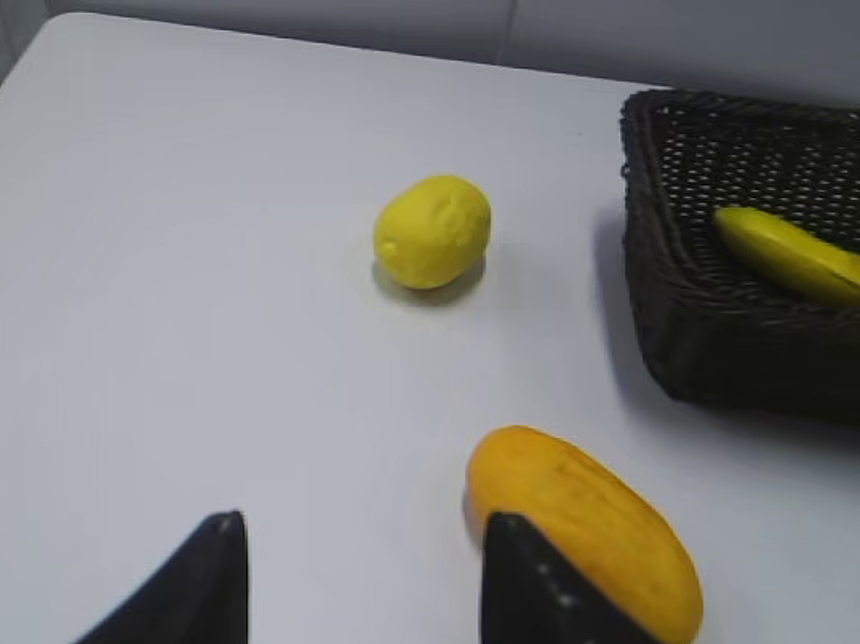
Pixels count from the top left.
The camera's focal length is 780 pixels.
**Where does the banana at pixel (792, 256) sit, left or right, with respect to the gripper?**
Right

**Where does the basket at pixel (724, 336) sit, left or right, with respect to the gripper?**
Right

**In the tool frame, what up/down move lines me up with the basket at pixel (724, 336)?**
Down: 4.9 centimeters

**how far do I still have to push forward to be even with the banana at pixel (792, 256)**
35.5 centimeters

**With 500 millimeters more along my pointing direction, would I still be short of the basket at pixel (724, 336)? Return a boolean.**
False

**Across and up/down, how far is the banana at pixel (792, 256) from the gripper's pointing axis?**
Right: 25.3 centimeters / down: 3.3 centimeters

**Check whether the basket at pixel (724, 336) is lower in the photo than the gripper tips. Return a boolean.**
False

